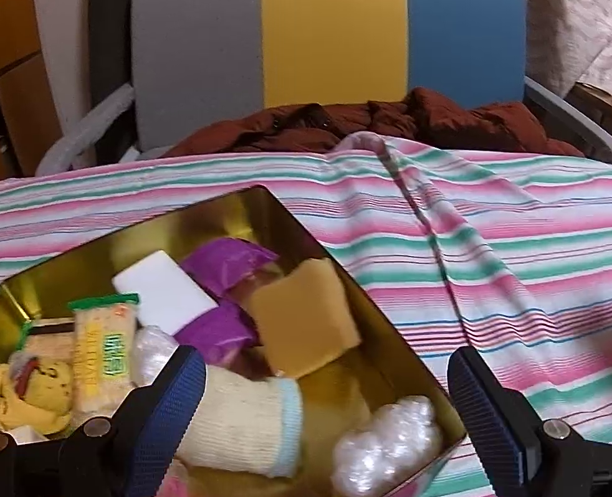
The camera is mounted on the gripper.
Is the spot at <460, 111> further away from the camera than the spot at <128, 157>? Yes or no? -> No.
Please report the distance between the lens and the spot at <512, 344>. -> Around 253 mm.
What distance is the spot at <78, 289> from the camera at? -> Around 310 mm.
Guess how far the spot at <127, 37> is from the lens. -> Around 923 mm.
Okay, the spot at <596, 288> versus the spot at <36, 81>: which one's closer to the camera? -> The spot at <596, 288>.
